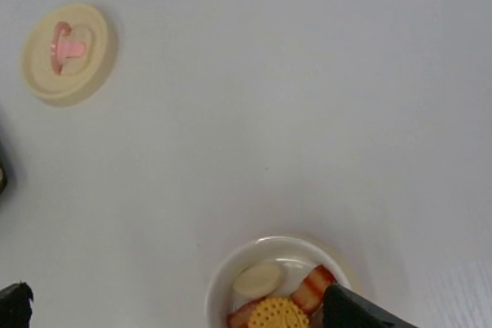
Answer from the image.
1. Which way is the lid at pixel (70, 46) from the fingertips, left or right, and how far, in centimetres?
left: 11.8 cm
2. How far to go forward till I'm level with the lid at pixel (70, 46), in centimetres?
40.0 cm
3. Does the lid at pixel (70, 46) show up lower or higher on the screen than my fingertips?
higher
